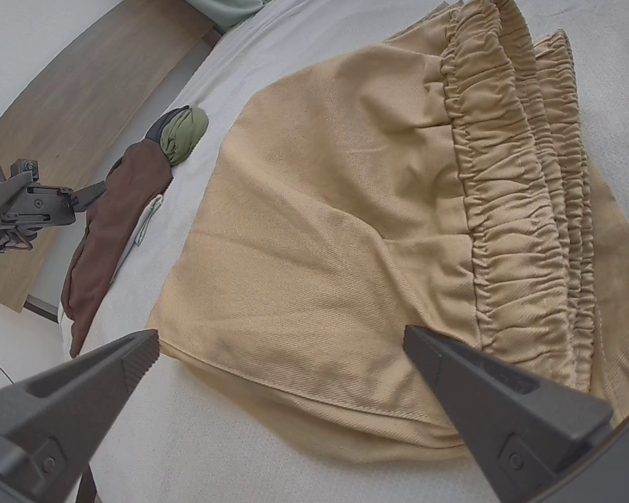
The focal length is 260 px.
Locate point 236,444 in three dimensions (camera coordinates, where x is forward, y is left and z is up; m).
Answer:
(0.122, 0.037, -0.102)

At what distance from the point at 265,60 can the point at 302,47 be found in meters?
0.100

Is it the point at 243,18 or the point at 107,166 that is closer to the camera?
the point at 107,166

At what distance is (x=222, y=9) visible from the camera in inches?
32.19

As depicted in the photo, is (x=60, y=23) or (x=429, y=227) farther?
(x=60, y=23)

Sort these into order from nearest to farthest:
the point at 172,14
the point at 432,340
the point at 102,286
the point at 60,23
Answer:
1. the point at 432,340
2. the point at 102,286
3. the point at 60,23
4. the point at 172,14

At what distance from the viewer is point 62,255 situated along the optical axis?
642 mm

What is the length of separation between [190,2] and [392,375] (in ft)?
4.751

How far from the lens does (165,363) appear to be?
0.599ft

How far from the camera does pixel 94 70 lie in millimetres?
619

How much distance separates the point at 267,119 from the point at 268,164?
5.5 centimetres

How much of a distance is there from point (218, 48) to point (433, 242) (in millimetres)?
1161

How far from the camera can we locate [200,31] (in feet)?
2.993

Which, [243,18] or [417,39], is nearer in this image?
[417,39]

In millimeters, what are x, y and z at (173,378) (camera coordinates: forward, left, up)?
(171, 98, -96)

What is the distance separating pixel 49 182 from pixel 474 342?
1043 millimetres

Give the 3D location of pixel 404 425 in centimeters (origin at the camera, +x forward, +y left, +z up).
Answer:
(8.9, -3.4, -6.4)

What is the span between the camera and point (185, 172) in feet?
1.174

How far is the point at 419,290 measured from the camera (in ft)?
0.344

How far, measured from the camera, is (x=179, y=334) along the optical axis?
0.131 metres

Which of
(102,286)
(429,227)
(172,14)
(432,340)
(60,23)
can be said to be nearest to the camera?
(432,340)

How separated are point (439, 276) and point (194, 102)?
628 mm

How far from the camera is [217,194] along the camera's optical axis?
17.0cm
